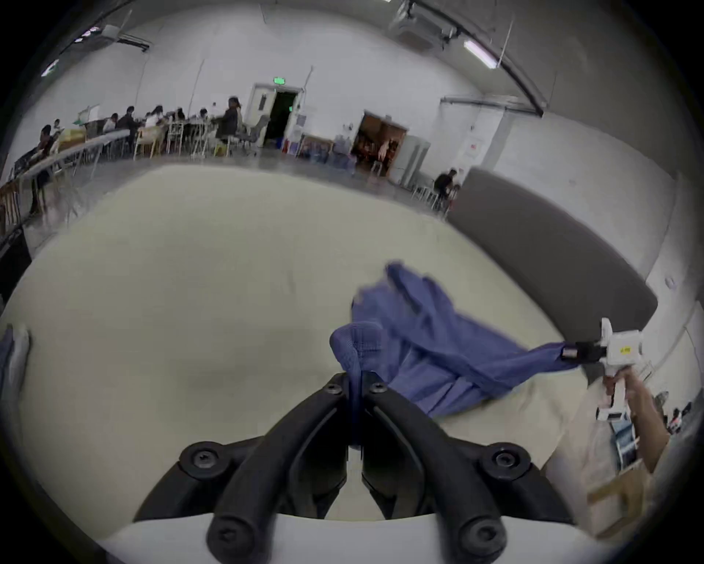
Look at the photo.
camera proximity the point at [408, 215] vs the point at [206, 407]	point at [206, 407]
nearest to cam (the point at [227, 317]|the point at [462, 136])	point at [227, 317]
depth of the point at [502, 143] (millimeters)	5229
